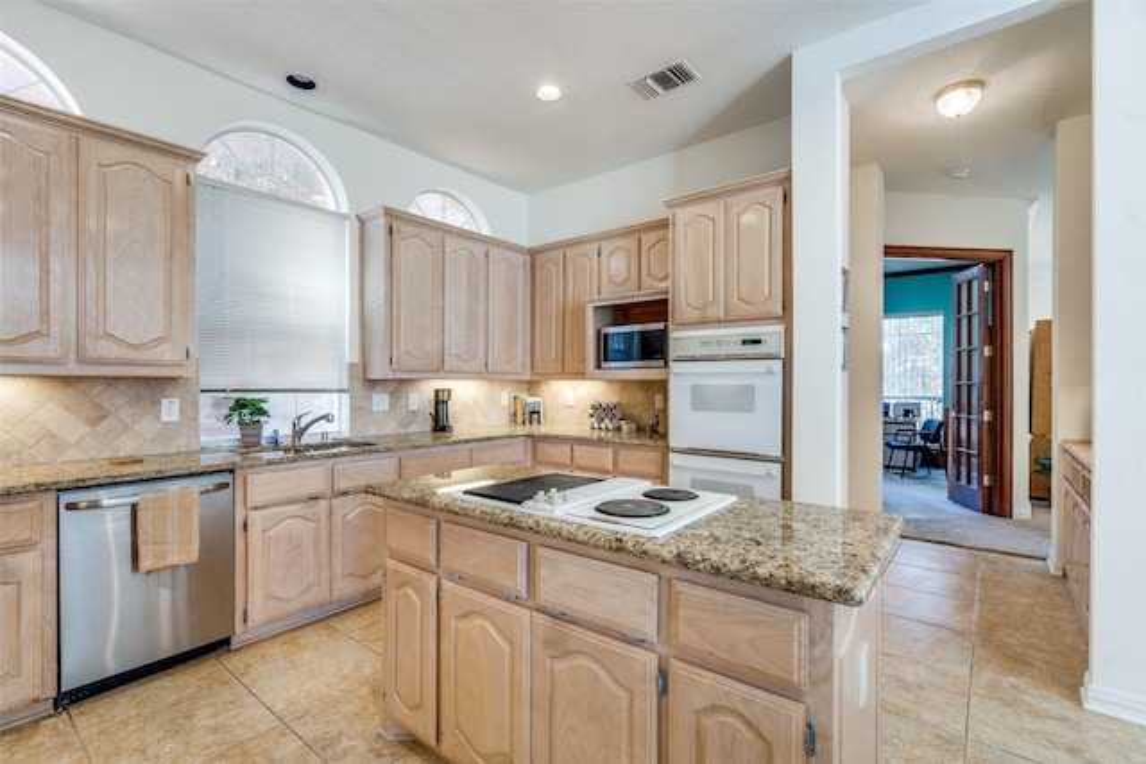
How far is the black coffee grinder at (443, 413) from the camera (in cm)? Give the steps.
Edges: (442, 388), (442, 432)
Actual size: about 34.9 cm
Apparent size = 432 - 388 = 44 px
Focal length: about 530 px
Depth = focal length * actual size / apparent size = 530 * 34.9 / 44 = 420.4 cm
